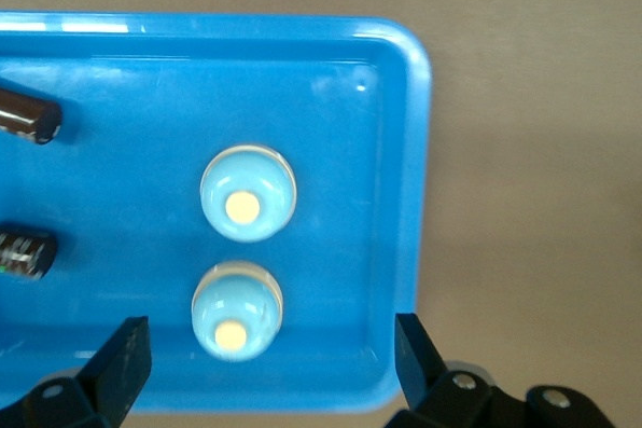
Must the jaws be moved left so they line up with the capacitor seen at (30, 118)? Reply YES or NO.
YES

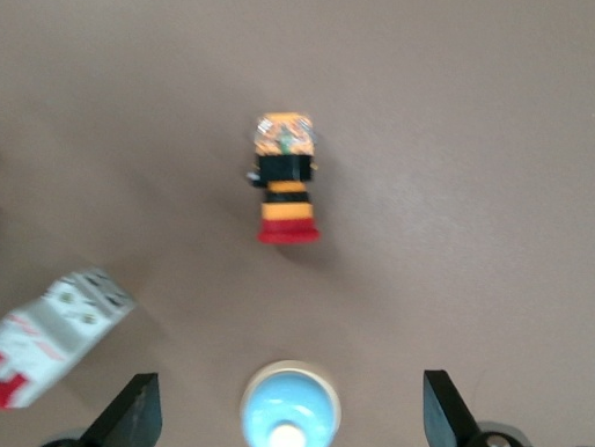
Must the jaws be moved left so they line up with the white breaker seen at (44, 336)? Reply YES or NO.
YES

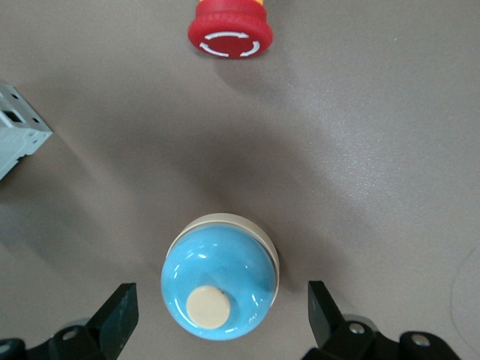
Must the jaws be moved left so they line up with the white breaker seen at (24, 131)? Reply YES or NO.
YES

